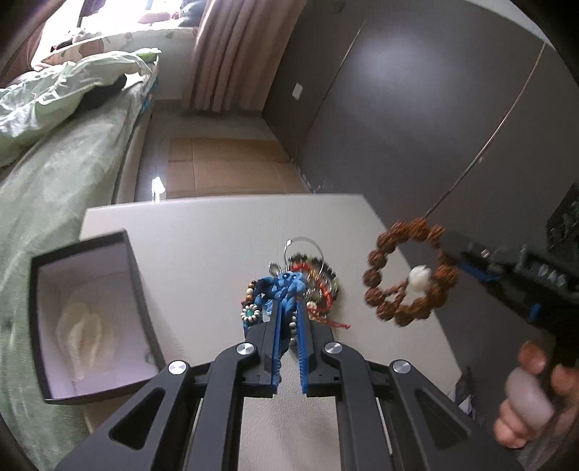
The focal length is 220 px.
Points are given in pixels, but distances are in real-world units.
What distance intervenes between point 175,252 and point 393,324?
0.270m

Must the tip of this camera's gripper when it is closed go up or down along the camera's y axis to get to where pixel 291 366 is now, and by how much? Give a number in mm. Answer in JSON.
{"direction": "down", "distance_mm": 74}

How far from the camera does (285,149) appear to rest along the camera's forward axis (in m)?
1.276

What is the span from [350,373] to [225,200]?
0.256 metres

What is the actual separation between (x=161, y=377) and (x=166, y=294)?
0.142 m

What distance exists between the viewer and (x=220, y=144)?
3.695 feet

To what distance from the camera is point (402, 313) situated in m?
0.145

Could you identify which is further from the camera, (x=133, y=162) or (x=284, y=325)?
(x=133, y=162)

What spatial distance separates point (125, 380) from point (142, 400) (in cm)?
13.0

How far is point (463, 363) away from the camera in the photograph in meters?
0.477

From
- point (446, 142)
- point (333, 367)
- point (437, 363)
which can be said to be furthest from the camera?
point (446, 142)

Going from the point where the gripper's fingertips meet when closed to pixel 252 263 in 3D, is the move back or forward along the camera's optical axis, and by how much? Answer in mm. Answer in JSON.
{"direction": "forward", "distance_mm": 105}

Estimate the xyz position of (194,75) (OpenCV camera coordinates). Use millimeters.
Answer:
(-595, -1073, 976)

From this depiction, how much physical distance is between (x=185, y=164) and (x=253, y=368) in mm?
1093

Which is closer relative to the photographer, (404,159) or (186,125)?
(404,159)

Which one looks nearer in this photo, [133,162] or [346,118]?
[133,162]

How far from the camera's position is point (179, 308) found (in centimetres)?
18.0

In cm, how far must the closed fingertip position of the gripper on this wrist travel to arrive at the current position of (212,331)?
9.3

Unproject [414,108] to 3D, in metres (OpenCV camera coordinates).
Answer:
(0.412, -0.460, 0.539)

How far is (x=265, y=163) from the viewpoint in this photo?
1.144m

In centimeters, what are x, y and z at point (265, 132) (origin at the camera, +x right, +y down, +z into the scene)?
(-16.8, -79.3, 137.0)

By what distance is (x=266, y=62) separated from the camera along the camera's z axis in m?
1.092

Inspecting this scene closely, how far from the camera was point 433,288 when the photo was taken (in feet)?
0.442

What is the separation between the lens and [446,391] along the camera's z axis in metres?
0.202

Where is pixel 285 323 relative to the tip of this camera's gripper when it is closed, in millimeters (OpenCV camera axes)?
(-2, 4, -20)

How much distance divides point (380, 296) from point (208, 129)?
1.416 meters

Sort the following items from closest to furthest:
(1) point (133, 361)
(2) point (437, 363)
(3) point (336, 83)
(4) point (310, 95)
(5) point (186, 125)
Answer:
(1) point (133, 361) < (2) point (437, 363) < (3) point (336, 83) < (4) point (310, 95) < (5) point (186, 125)
